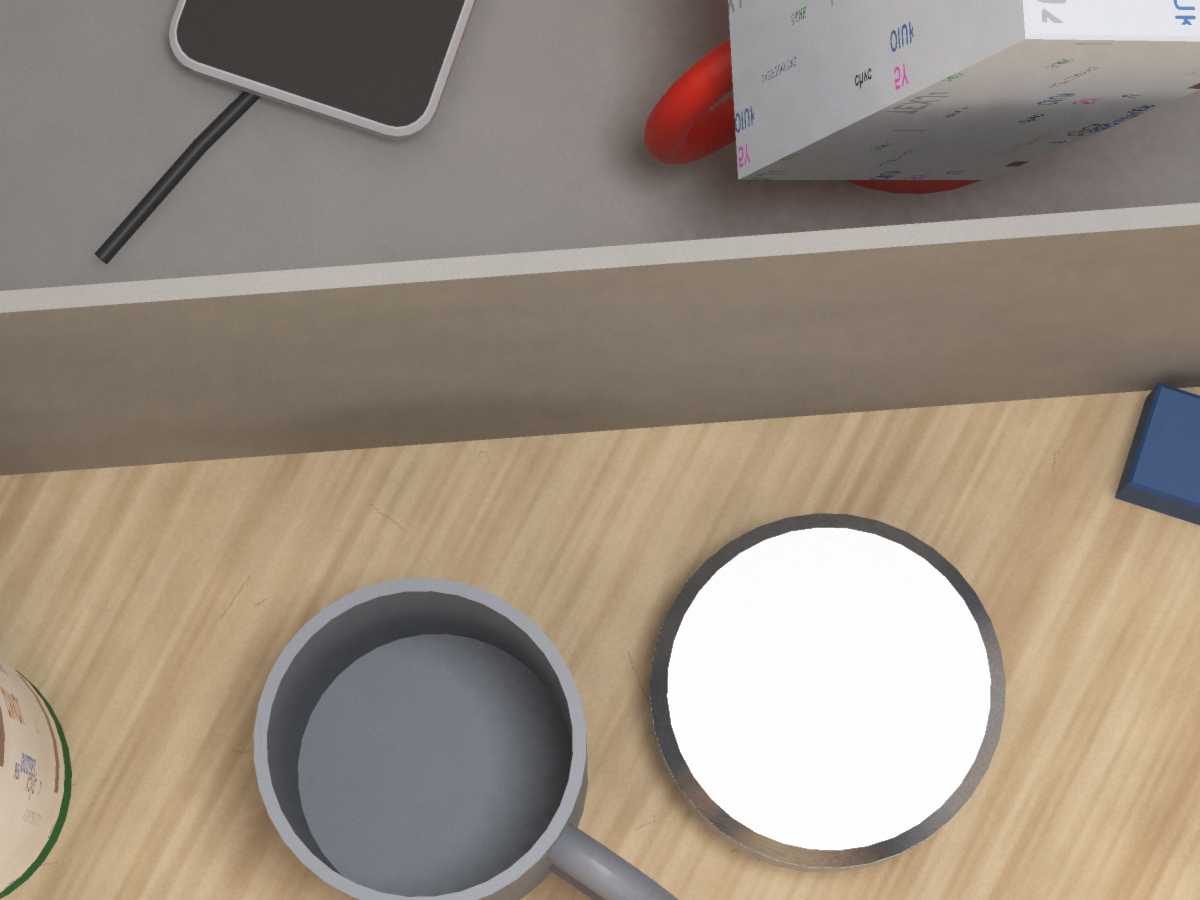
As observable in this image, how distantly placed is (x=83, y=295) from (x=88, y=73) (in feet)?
0.783

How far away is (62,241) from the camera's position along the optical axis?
3.482 ft

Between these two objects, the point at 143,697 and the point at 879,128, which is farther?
the point at 143,697

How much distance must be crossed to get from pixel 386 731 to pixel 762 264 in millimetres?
237

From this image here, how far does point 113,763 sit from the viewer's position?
1046mm

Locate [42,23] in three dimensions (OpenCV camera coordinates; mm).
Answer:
(-140, -107, 1069)

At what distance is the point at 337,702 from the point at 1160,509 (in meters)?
0.208

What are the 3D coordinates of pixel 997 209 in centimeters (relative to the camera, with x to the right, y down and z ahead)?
(9.9, -6.0, 106.2)

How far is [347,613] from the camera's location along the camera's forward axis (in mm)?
955

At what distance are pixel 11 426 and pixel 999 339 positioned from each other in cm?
22.7

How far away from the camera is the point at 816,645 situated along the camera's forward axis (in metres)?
1.015

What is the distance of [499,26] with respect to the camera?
106.9 centimetres

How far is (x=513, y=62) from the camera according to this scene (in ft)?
3.503

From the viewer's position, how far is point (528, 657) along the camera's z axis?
1012 mm

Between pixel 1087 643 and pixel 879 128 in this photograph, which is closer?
pixel 879 128

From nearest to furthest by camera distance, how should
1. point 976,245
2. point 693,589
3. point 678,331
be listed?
point 976,245
point 678,331
point 693,589

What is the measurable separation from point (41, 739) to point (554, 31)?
22.3 cm

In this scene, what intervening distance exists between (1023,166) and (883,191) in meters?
0.036

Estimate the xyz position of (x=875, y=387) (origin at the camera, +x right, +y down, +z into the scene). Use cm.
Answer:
(6.6, -1.5, 102.0)

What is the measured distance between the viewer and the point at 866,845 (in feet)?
3.307

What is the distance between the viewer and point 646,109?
41.97 inches

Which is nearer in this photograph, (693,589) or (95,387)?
(95,387)

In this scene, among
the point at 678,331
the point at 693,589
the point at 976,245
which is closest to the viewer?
the point at 976,245
